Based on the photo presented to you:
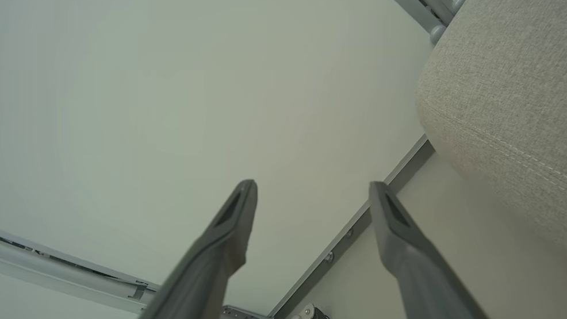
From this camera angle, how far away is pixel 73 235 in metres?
0.732

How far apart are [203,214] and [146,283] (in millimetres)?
293

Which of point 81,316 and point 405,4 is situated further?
point 81,316

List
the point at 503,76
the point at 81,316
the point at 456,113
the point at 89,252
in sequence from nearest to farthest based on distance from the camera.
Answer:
1. the point at 503,76
2. the point at 456,113
3. the point at 81,316
4. the point at 89,252

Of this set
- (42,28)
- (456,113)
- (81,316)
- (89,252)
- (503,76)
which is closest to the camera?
(503,76)

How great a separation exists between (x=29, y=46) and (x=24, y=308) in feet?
1.717

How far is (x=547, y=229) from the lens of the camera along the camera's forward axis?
19.6 centimetres

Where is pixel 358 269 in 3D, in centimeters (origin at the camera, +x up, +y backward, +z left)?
(-30.7, -76.4, -21.0)

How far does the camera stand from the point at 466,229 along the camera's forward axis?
0.539 m

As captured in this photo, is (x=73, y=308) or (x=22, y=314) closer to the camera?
(x=22, y=314)

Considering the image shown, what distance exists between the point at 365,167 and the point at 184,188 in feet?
1.493

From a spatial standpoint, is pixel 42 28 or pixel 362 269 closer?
pixel 42 28

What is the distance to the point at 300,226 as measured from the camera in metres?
0.776

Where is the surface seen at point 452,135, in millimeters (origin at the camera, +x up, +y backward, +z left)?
(26, -293, -184)

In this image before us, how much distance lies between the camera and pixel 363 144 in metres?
0.681

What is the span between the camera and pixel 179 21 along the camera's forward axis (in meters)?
0.554

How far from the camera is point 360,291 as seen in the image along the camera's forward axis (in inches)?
28.21

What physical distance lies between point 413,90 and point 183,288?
0.675m

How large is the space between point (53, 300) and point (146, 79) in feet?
1.722

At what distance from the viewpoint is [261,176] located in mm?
703

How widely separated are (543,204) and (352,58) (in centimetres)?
47.8

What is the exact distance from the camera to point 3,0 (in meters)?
0.507

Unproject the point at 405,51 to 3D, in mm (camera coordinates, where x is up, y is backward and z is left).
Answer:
(234, -592, -263)
